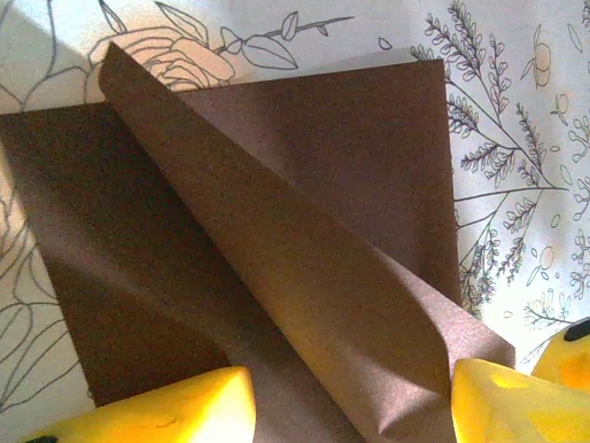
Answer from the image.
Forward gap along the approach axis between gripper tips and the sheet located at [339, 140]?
Approx. 0.027 m.

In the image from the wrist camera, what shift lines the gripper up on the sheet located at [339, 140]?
Left: 0.003 m, up: 0.045 m.

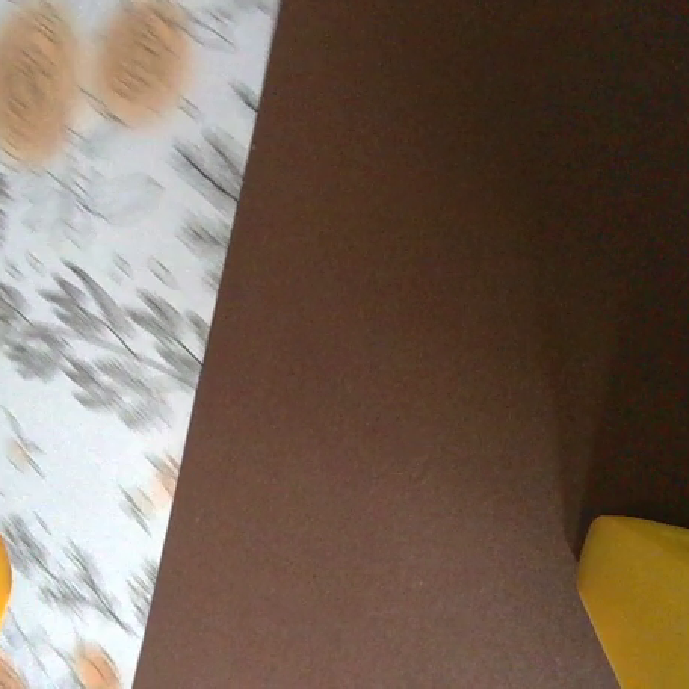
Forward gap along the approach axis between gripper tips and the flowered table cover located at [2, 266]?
Approx. 0.092 m.

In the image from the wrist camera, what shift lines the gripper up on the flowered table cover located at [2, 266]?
Left: 0.085 m, up: 0.015 m.

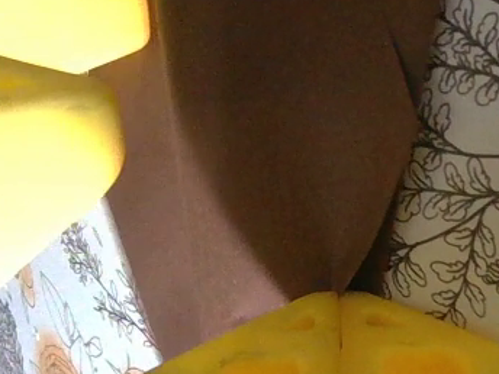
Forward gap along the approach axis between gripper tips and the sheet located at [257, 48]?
Approx. 0.019 m.

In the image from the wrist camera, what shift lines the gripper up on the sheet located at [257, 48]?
Left: 0.013 m, up: 0.041 m.

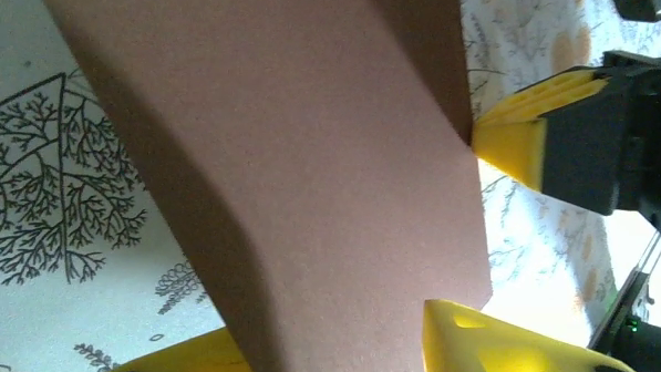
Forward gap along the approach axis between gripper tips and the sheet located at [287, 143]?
Approx. 0.058 m.

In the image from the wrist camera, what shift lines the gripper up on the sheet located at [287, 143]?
Left: 0.025 m, up: 0.018 m.

